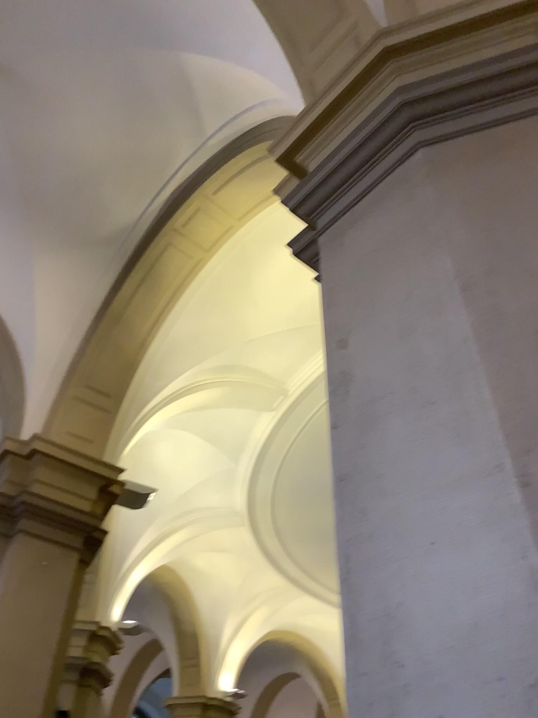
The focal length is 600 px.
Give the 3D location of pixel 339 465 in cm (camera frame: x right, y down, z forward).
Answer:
(21, 33, 182)

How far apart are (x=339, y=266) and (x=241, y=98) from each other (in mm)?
2572

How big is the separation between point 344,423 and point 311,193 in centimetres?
126

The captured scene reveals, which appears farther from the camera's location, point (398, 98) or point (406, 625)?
point (398, 98)

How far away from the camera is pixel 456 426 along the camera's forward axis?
1.53 meters

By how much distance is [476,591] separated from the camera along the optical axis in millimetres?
1278

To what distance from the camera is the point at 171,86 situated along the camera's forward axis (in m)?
4.63

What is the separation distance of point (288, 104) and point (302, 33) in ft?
1.74

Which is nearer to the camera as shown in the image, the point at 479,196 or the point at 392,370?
the point at 392,370

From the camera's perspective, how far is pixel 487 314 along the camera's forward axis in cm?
166

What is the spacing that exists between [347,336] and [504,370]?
26.4 inches

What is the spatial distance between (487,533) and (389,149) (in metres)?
1.66

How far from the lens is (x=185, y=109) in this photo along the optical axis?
486cm

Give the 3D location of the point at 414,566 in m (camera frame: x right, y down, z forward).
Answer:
(0.35, 0.50, 1.43)

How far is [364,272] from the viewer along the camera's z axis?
2211 millimetres

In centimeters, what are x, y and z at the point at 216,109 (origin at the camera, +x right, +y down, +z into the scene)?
(-43, -196, 473)

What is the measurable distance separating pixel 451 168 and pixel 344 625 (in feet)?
5.17

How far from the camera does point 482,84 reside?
2.31 metres

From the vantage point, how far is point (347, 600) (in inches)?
61.2

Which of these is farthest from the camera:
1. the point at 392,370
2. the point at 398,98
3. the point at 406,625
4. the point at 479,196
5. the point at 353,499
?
the point at 398,98

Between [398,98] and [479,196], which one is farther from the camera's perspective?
[398,98]

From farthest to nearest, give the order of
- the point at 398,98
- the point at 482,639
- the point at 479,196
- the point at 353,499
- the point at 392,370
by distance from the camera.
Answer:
1. the point at 398,98
2. the point at 479,196
3. the point at 392,370
4. the point at 353,499
5. the point at 482,639

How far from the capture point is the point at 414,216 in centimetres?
212
